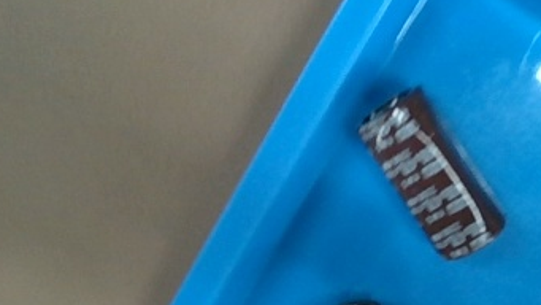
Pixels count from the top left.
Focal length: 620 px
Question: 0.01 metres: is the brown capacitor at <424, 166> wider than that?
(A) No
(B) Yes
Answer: (B) Yes

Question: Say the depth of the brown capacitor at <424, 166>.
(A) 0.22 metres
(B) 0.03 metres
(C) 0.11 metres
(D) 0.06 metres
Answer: (A) 0.22 metres

